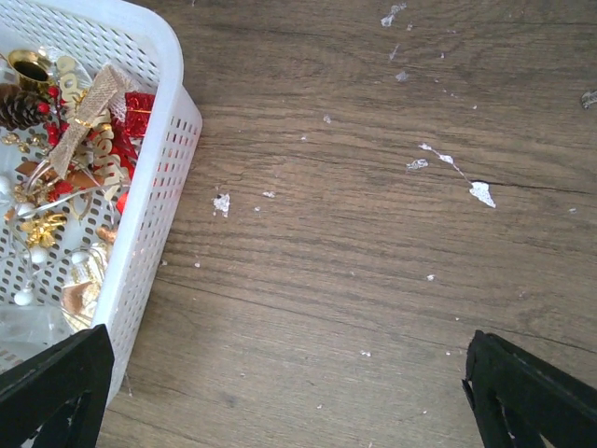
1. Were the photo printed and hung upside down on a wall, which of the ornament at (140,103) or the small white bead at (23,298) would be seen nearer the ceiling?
The small white bead.
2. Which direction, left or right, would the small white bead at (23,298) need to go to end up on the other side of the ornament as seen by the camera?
Right.
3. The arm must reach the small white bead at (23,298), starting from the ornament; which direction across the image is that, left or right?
Left.
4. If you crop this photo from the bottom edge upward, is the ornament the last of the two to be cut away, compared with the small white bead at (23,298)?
Yes.
